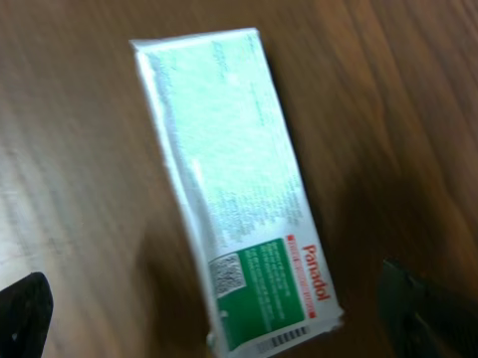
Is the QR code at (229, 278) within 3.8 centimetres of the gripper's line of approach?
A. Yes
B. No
A
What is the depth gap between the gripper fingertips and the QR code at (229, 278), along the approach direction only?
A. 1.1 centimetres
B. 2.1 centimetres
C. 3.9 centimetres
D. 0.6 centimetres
B
